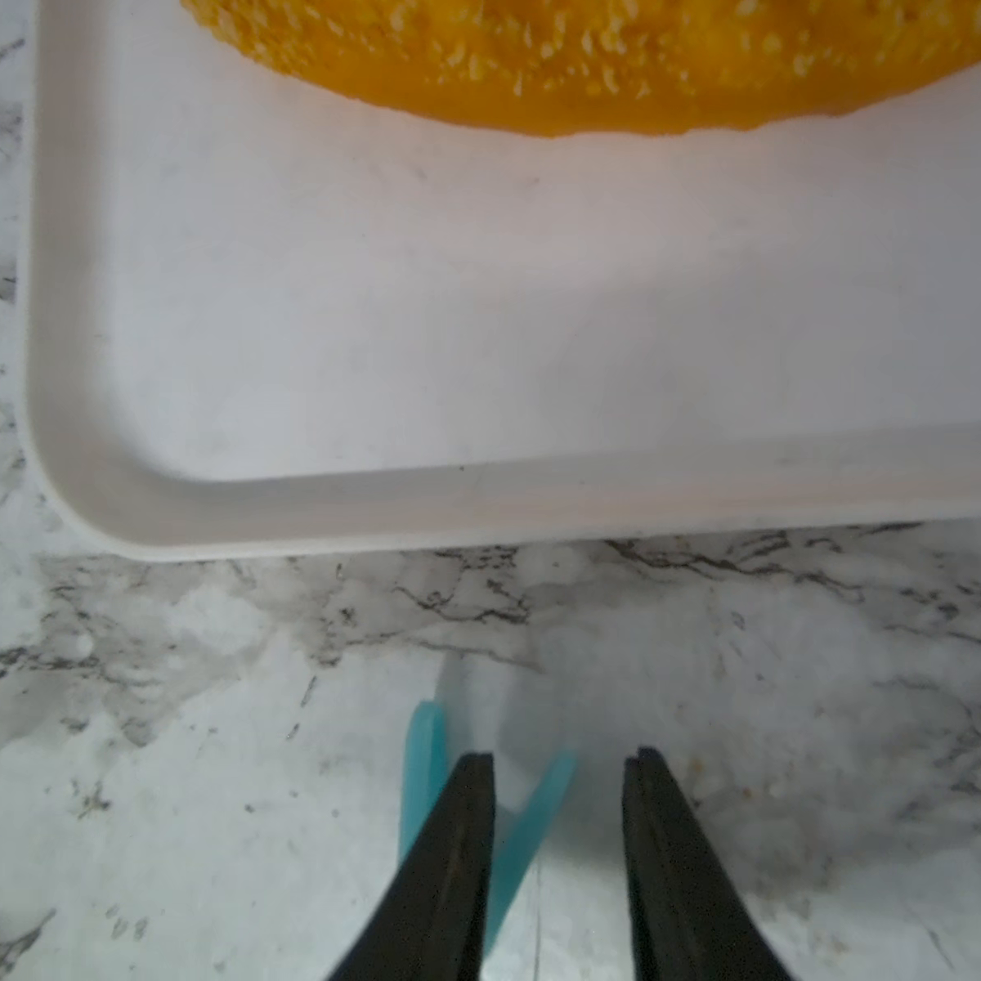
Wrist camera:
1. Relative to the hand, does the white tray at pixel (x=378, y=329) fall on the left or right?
Left.
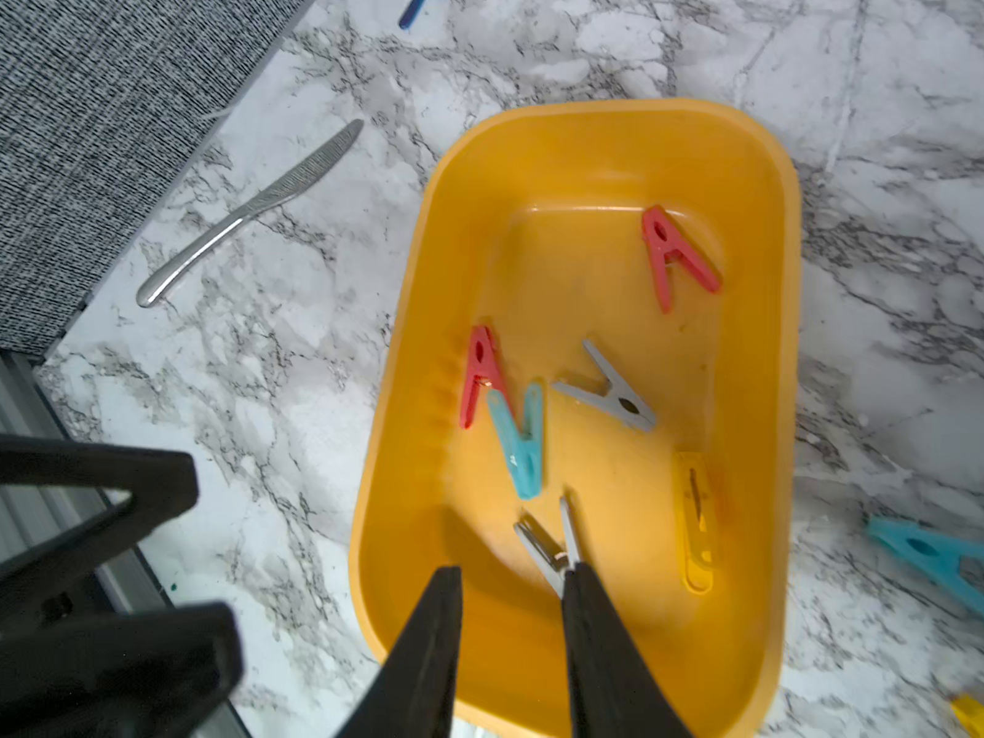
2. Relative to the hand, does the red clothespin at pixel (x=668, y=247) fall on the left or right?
Right.
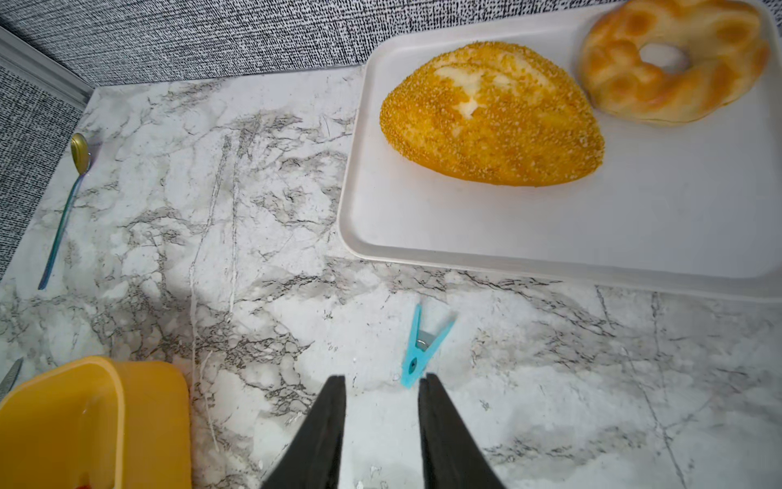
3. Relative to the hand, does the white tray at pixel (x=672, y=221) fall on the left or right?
Right.
